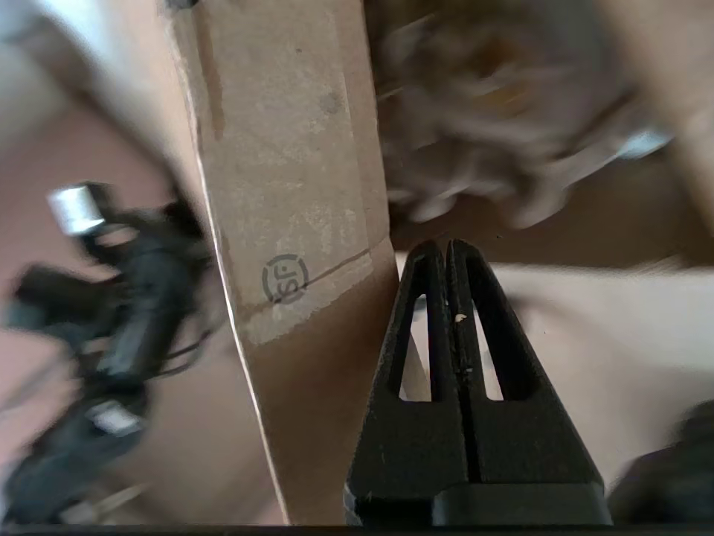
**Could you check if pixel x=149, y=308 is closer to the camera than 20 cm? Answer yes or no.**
No.

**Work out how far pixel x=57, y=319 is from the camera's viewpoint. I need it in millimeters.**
391 mm.

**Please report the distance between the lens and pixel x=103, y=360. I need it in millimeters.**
407 mm.

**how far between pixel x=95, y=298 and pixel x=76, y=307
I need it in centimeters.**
1.7 cm.

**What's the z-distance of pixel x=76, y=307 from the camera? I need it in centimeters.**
39.2 cm.

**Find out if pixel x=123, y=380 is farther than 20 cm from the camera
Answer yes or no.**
Yes.

